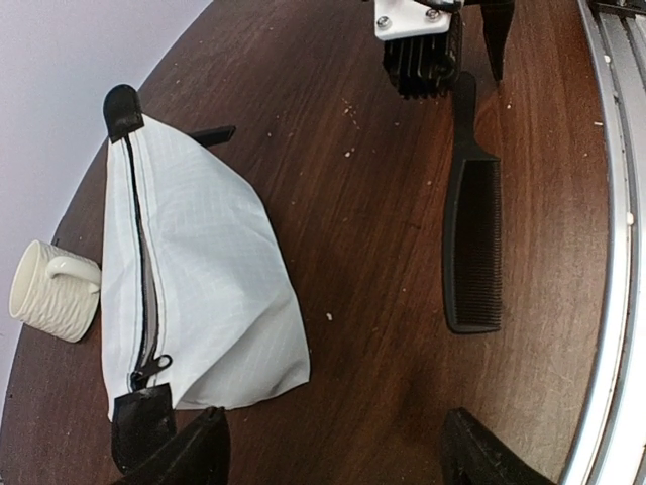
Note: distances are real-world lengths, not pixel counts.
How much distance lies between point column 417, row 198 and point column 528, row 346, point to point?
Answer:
11.2 cm
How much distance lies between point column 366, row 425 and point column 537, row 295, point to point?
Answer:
11.7 cm
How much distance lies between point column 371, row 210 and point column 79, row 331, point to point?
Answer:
33.4 cm
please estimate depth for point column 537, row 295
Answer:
16.0 cm
